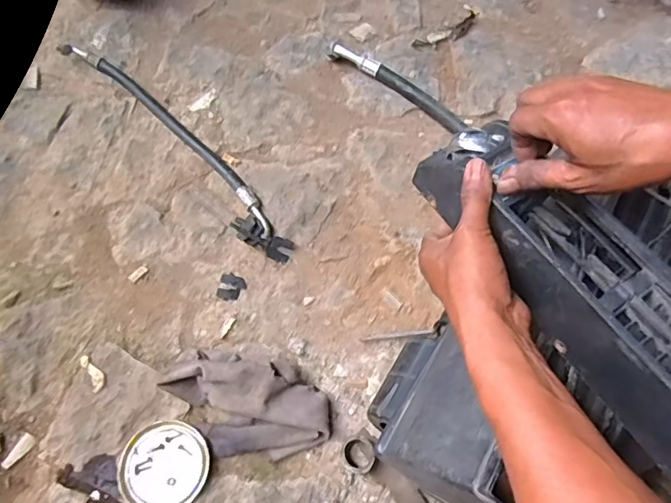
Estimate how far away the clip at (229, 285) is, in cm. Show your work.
Endpoints: (217, 287), (247, 287)
Physical size ≈ 4.2 cm
Size in the image = 247 - 217 = 30 px
Focal length ≈ 540 px
Depth = focal length × physical size / size in the image = 540 × 4.2 / 30 = 75.6 cm
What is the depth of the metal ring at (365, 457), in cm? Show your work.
Endpoints: (360, 436), (360, 474)
Physical size ≈ 4.7 cm
Size in the image = 474 - 436 = 38 px
Depth = focal length × physical size / size in the image = 540 × 4.7 / 38 = 66.8 cm
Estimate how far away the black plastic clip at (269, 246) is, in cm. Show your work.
Endpoints: (231, 221), (289, 259)
Physical size ≈ 10.0 cm
Size in the image = √((289 - 231)² + (259 - 221)²) = 69 px
Depth = focal length × physical size / size in the image = 540 × 10.0 / 69 = 78.3 cm
